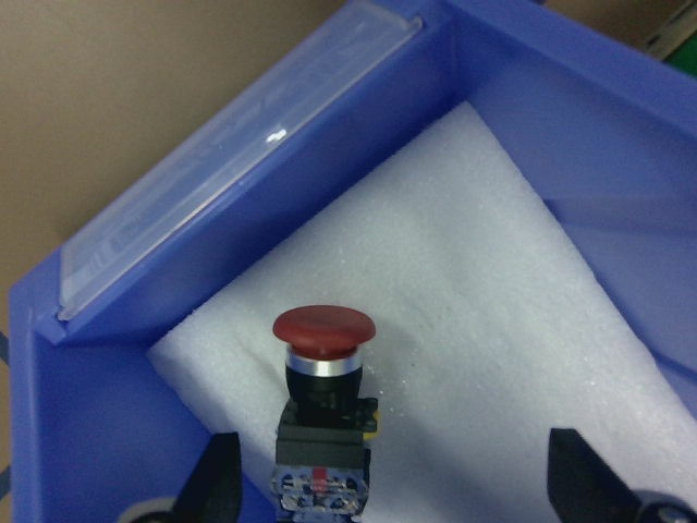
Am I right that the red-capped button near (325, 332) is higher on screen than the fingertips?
yes

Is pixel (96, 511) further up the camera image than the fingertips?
no

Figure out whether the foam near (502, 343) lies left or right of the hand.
right

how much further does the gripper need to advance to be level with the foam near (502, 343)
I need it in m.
0.052 m

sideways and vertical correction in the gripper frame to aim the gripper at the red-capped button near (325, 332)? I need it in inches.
0.9 in left; 1.2 in up

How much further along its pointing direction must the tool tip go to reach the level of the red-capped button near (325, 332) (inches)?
0.7 in

